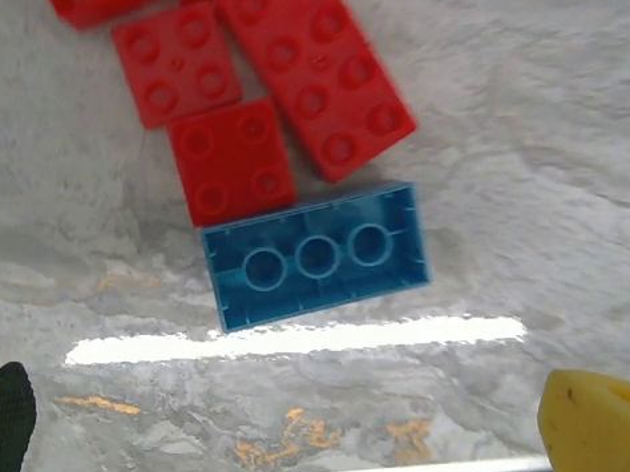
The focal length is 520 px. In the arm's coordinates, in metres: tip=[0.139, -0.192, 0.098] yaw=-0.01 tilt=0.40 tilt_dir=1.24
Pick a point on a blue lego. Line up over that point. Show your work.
Blue lego: pixel (307, 258)
Spot straight below the gripper: (253, 307)
Offset right in the image: about 0.016 m
Offset up in the image: about 0.014 m
Image right, in the arm's axes = (cos(yaw), sin(yaw)) = (cos(-0.01), sin(-0.01)) = (1.000, -0.010)
Image up, in the arm's axes = (-sin(yaw), cos(yaw)) = (0.010, 1.000)
Move = offset right * image right + offset up * image up = 0.016 * (1.000, -0.010) + 0.014 * (0.010, 1.000) = (0.016, 0.014) m
Goal = tip + move = (0.139, -0.192) + (0.016, 0.014) = (0.155, -0.178) m
Length of the move = sqrt(0.016^2 + 0.014^2) = 0.021 m
Lined up to begin with (within 0.02 m)? 0.021 >= 0.02, so no
